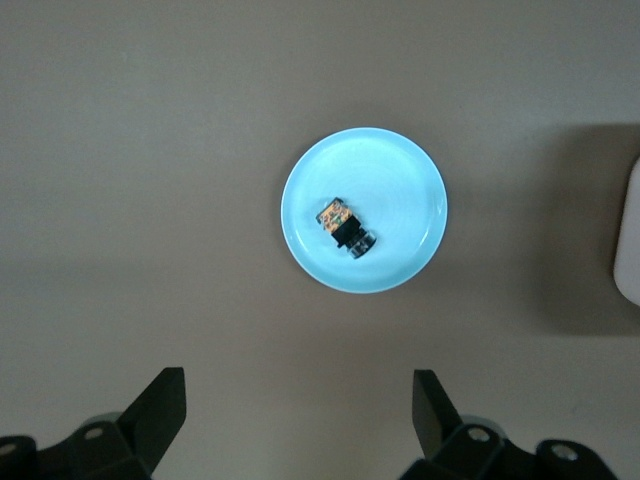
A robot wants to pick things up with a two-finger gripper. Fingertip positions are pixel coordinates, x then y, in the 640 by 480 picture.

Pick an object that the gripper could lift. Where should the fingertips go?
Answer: [[326, 243], [362, 210]]

